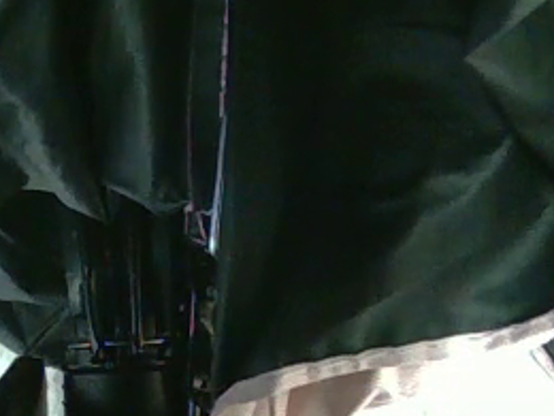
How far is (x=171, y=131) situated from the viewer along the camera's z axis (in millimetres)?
113

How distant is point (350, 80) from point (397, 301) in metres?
0.027

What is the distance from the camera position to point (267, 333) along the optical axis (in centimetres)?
10.6

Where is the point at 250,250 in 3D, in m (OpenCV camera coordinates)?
(-0.003, 0.005, 0.107)

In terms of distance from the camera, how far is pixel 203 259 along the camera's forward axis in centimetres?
11.6

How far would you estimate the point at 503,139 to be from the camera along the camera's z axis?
0.368ft

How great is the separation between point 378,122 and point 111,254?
37 mm

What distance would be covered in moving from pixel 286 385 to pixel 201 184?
0.026m

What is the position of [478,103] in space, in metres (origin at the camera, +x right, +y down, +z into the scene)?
(0.023, -0.012, 0.112)

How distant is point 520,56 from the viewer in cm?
10.9

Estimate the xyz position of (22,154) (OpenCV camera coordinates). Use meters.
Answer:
(-0.032, -0.007, 0.115)

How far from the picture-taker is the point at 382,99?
11.3cm

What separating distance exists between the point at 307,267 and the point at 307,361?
11mm

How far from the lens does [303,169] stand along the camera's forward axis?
0.365 ft

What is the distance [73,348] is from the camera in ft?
0.380

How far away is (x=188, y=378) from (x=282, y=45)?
43 mm

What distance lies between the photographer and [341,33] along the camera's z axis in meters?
0.113

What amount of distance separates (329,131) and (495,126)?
0.77 inches
